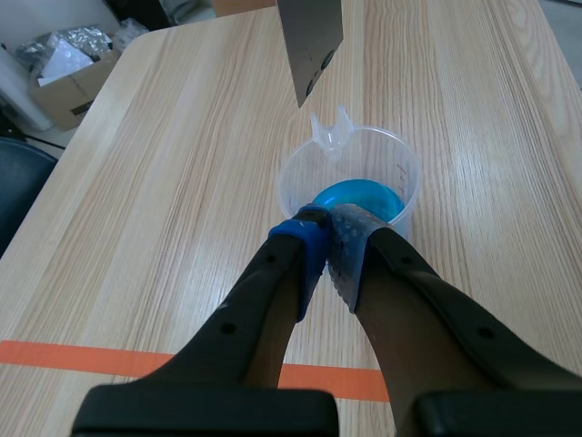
<question>Camera distance of the spot at 195,27, in meters?</question>
<answer>Around 0.592 m.</answer>
<question>How far from the spot at 265,345 is the spot at 236,214, in meters?</question>
<answer>Around 0.292 m.</answer>
<question>Check whether the distance from the camera to the spot at 104,368 exceeds 0.5 m. True or false?</question>
<answer>False.</answer>
<question>Who's farther from the camera here, the spot at 376,341 or the spot at 193,243?</question>
<answer>The spot at 193,243.</answer>
<question>Give the 3D distance separating the spot at 376,341 and the spot at 195,27. Give it in meters.</question>
<answer>Around 0.644 m.</answer>
